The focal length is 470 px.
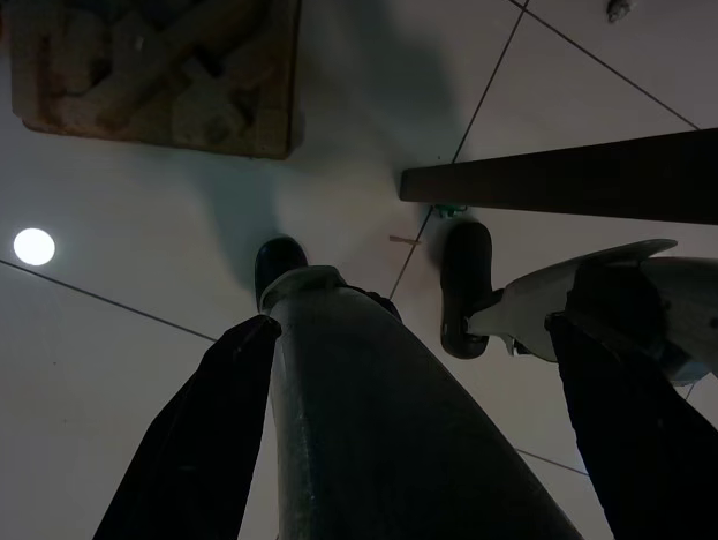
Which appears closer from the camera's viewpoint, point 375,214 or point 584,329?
point 584,329

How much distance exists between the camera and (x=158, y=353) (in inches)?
22.69

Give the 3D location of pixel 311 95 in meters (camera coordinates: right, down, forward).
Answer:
(-0.056, -0.206, 0.553)

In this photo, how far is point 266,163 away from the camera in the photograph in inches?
21.99

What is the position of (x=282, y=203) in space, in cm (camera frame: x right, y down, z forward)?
(-9.2, -8.0, 57.2)

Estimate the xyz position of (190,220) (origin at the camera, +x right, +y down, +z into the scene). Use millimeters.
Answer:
(-199, -58, 557)

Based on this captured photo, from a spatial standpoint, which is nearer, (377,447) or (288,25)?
(377,447)

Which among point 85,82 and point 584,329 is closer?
point 584,329

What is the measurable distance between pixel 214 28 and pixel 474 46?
313mm

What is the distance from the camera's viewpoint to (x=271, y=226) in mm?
574

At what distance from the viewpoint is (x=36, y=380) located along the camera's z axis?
0.558 meters

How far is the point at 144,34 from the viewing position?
463 millimetres

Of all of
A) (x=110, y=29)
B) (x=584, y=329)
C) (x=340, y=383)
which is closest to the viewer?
(x=584, y=329)

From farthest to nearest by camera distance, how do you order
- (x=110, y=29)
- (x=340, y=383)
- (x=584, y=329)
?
(x=110, y=29) → (x=340, y=383) → (x=584, y=329)

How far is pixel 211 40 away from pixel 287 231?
221mm

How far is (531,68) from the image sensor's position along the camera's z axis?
23.86 inches

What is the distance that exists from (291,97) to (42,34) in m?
0.242

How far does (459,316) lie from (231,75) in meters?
0.381

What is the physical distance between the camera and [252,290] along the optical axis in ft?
1.913

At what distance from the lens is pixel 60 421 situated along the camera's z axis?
568 mm

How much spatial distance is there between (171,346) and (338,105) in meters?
0.357

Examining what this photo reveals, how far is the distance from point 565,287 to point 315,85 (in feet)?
1.199

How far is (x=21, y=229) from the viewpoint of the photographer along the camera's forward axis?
52.8 cm
